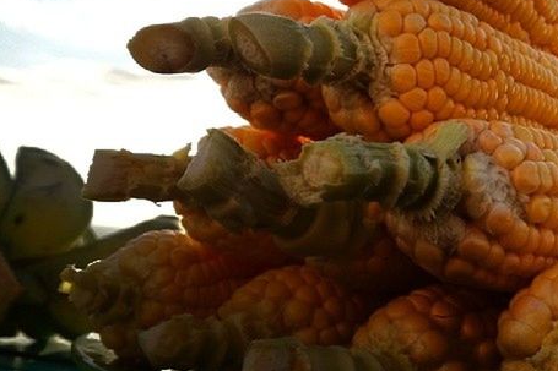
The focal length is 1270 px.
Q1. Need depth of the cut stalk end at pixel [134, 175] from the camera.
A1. 486 millimeters, roughly.

